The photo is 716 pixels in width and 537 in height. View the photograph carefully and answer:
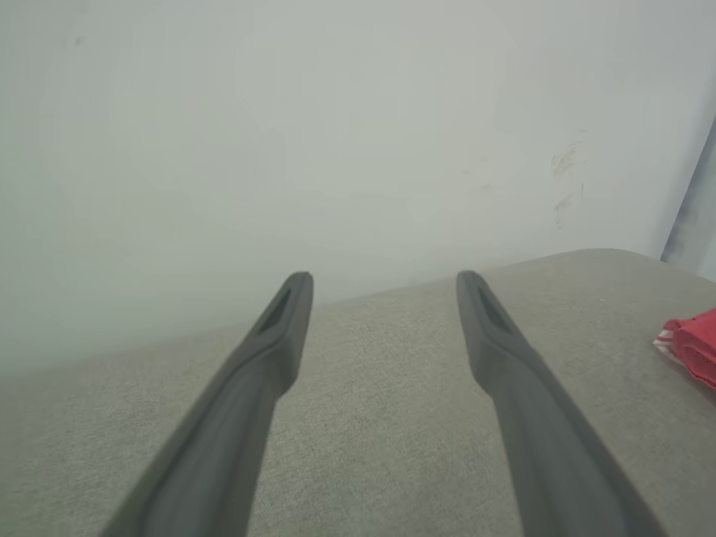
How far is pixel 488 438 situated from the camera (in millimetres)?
229

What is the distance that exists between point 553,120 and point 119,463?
0.72 meters

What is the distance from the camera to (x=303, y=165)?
0.48m

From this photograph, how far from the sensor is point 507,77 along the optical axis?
0.54 m

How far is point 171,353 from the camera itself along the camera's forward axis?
335 mm

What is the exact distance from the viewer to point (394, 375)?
28.6 cm

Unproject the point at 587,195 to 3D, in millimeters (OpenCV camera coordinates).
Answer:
(473, -153, 708)

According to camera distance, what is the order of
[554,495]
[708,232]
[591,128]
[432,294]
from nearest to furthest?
[554,495] < [432,294] < [591,128] < [708,232]

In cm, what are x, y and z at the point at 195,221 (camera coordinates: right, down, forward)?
(-19.5, -5.8, 46.3)

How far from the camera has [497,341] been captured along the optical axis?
0.07 m

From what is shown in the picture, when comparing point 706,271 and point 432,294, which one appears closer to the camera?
point 432,294

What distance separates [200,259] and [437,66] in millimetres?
410

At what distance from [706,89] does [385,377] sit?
1012 mm

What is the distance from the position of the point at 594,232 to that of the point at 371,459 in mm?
777

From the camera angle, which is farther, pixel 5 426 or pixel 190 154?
pixel 190 154

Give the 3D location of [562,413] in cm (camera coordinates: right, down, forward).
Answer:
(3.5, 2.5, 5.9)

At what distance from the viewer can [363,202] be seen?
534mm

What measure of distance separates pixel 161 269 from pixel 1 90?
22.6 centimetres

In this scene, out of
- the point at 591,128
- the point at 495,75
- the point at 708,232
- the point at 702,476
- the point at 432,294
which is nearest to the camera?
the point at 702,476

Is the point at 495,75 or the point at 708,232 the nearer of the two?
the point at 495,75

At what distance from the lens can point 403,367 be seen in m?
0.29

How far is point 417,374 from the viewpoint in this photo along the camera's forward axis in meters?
0.29

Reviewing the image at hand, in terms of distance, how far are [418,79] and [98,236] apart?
438 millimetres
